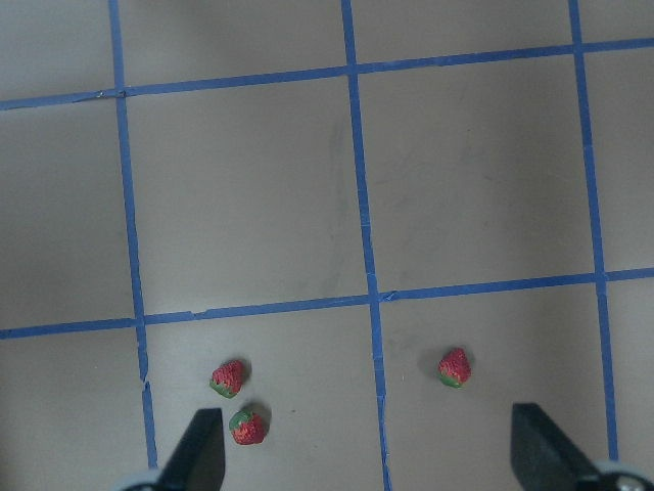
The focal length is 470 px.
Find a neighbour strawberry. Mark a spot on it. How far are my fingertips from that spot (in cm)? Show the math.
Where the fingertips would meet: at (364, 417), depth ≈ 16.0 cm
Neighbour strawberry: at (246, 425), depth ≈ 46.5 cm
Forward = object depth − fingertip depth = 46.5 − 16.0 = 30.5 cm
Right of the fingertips ≈ -9.2 cm
Down from the fingertips ≈ 11.7 cm
Straight-line distance = √(forward² + right² + down²) = √(30.5² + (-9.2)² + 11.7²) = 33.9 cm
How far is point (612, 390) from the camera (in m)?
0.49
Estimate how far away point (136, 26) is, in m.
0.49
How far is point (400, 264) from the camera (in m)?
0.49
